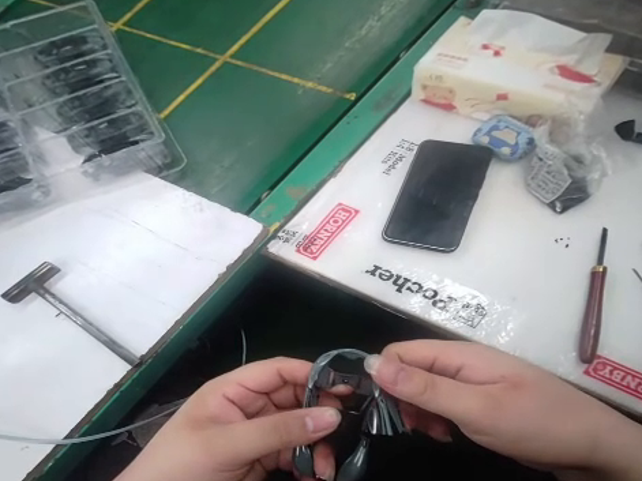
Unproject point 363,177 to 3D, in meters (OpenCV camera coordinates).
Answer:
(0.045, -0.085, 0.494)

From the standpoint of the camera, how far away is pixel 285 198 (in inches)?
19.65

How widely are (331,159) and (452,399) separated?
15.17 inches

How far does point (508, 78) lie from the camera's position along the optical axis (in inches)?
18.27

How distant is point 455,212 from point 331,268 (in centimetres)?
14.1

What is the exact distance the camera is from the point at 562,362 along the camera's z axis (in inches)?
14.66

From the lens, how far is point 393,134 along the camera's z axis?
20.56 inches

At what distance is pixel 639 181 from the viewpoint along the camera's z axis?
46.0 cm

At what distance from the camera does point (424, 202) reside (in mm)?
458

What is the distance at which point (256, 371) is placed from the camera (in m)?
0.253

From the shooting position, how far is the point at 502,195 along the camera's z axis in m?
0.465

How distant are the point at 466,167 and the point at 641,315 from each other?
24.5 centimetres

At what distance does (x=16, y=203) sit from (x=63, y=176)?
6.7 cm

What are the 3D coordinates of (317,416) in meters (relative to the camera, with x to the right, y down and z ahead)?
(-0.002, 0.129, 0.218)

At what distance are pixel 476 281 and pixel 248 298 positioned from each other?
1.734 feet

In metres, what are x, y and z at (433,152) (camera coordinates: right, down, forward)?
(0.117, -0.116, 0.491)

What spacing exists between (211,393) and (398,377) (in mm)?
114

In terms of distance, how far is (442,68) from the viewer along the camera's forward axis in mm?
488
